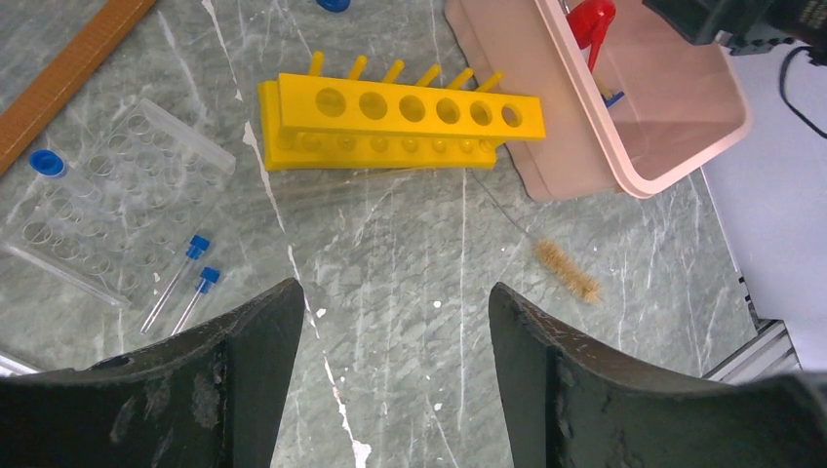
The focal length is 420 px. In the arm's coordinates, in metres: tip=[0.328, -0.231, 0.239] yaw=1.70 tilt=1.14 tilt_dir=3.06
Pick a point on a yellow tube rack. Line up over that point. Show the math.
Yellow tube rack: pixel (400, 117)
Spot straight below the gripper: (292, 307)
Error right in the image ≈ 0.055 m
Error up in the image ≈ 0.140 m
Image right, in the arm's axes = (cos(yaw), sin(yaw)) = (cos(1.70), sin(1.70)) = (-0.129, 0.992)
Image up, in the arm's axes = (-sin(yaw), cos(yaw)) = (-0.992, -0.129)
Move = error right × image right + error up × image up = 0.055 × (-0.129, 0.992) + 0.140 × (-0.992, -0.129) = (-0.146, 0.036) m
Goal = tip + move = (0.328, -0.231) + (-0.146, 0.036) = (0.182, -0.195) m
Length of the move = √((-0.146)² + 0.036²) = 0.150 m
Lined up before moving (within 0.02 m)? 0.150 ≥ 0.02, so no
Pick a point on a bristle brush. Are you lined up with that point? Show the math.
Bristle brush: pixel (566, 270)
Spot straight below the gripper: (292, 307)
Error right in the image ≈ 0.300 m
Error up in the image ≈ 0.051 m
Image right, in the arm's axes = (cos(yaw), sin(yaw)) = (cos(1.70), sin(1.70)) = (-0.129, 0.992)
Image up, in the arm's axes = (-sin(yaw), cos(yaw)) = (-0.992, -0.129)
Move = error right × image right + error up × image up = 0.300 × (-0.129, 0.992) + 0.051 × (-0.992, -0.129) = (-0.089, 0.291) m
Goal = tip + move = (0.328, -0.231) + (-0.089, 0.291) = (0.239, 0.060) m
Length of the move = √((-0.089)² + 0.291²) = 0.304 m
Lined up (within 0.02 m)? 0.304 ≥ 0.02, so no
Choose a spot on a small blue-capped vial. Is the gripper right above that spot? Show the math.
Small blue-capped vial: pixel (47, 162)
Spot straight below the gripper: (292, 307)
Error right in the image ≈ -0.154 m
Error up in the image ≈ 0.072 m
Image right, in the arm's axes = (cos(yaw), sin(yaw)) = (cos(1.70), sin(1.70)) = (-0.129, 0.992)
Image up, in the arm's axes = (-sin(yaw), cos(yaw)) = (-0.992, -0.129)
Move = error right × image right + error up × image up = -0.154 × (-0.129, 0.992) + 0.072 × (-0.992, -0.129) = (-0.052, -0.162) m
Goal = tip + move = (0.328, -0.231) + (-0.052, -0.162) = (0.276, -0.393) m
Length of the move = √((-0.052)² + (-0.162)²) = 0.170 m
Lined up (within 0.02 m)? 0.170 ≥ 0.02, so no
